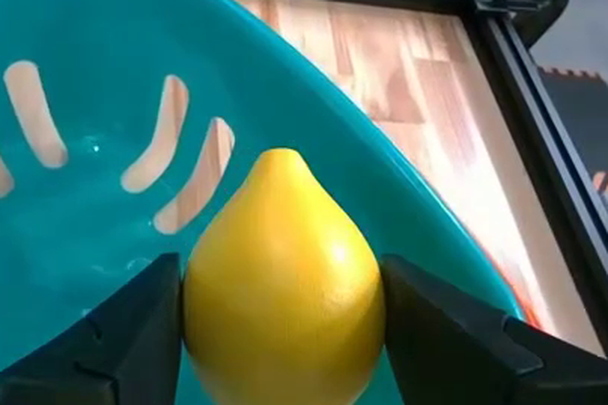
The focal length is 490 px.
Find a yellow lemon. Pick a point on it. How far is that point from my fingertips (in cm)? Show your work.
Where the fingertips would meet: pixel (296, 275), depth: about 10.9 cm
Yellow lemon: pixel (280, 292), depth: about 8.6 cm
Ahead = object depth - fingertip depth = 8.6 - 10.9 = -2.3 cm
Right of the fingertips: about -0.5 cm
Down from the fingertips: about -0.1 cm
Distance = sqrt(ahead^2 + right^2 + down^2) = sqrt((-2.3)^2 + (-0.5)^2 + (-0.1)^2) = 2.4 cm
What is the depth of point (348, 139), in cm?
14.3
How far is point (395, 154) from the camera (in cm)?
13.9
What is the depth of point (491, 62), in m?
0.328
